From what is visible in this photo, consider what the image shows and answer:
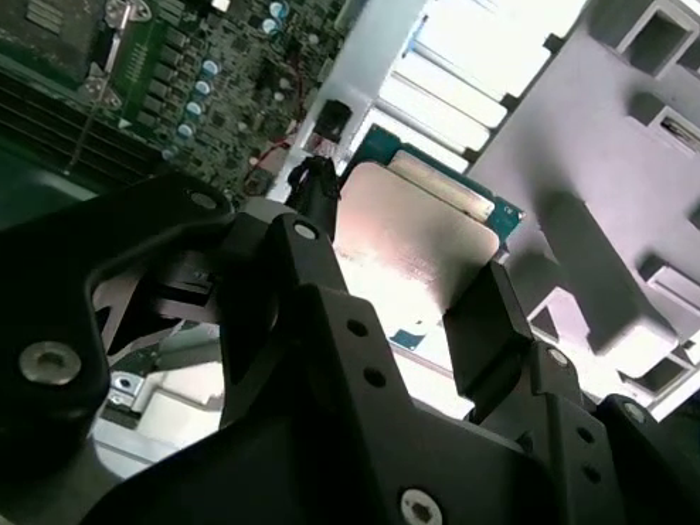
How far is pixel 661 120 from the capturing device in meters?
0.309

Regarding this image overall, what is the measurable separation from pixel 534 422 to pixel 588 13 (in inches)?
11.30

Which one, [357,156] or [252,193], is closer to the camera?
[357,156]

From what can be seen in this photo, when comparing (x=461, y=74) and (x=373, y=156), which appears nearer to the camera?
(x=373, y=156)

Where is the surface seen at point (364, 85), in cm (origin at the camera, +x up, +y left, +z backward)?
(5.4, -0.5, -17.3)

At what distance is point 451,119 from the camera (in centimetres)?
34.7

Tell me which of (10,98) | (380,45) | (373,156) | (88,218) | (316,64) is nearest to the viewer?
(88,218)

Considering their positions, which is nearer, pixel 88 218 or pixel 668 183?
pixel 88 218

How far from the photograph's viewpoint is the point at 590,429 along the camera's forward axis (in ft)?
0.308

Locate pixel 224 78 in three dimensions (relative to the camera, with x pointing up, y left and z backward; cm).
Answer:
(10.5, 7.1, -32.3)

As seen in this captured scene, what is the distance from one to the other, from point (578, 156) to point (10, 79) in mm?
342

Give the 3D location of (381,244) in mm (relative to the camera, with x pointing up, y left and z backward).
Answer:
(5, -8, -144)

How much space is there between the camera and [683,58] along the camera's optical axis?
306 millimetres

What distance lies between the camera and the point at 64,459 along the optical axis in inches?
2.51

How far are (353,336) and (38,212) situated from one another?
31.1cm

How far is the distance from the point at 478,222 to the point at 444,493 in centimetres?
8.5

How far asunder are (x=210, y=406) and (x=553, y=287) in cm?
22.1

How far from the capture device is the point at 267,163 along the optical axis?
31.7 centimetres

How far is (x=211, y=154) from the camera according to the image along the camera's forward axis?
1.141ft

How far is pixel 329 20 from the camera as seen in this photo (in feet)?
0.996

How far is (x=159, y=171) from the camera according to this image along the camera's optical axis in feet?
1.140

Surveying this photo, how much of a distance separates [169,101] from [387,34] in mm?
205

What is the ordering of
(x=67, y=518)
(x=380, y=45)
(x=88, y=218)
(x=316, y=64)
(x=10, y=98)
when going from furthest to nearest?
(x=10, y=98)
(x=316, y=64)
(x=380, y=45)
(x=88, y=218)
(x=67, y=518)
